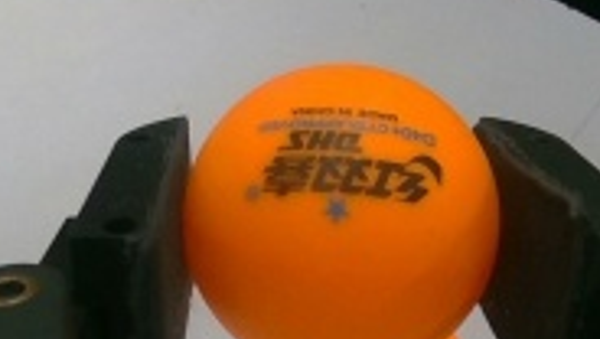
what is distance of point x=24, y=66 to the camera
356 mm
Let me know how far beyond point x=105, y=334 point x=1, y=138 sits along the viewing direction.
240 mm
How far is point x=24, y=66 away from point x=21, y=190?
84 mm
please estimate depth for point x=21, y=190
301 mm
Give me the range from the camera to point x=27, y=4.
392 mm
